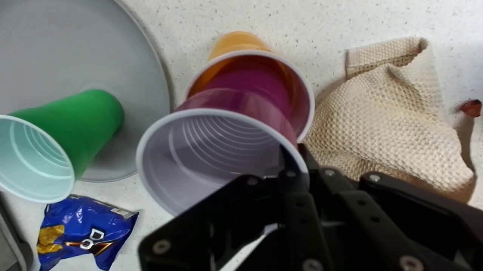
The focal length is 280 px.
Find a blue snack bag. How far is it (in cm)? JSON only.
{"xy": [86, 227], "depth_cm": 40.0}
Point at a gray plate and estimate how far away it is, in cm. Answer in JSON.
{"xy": [76, 48], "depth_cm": 30.8}
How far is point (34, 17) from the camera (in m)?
0.297
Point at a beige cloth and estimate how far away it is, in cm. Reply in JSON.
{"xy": [381, 131], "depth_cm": 25.8}
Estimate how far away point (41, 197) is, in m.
0.265
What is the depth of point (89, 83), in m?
0.326
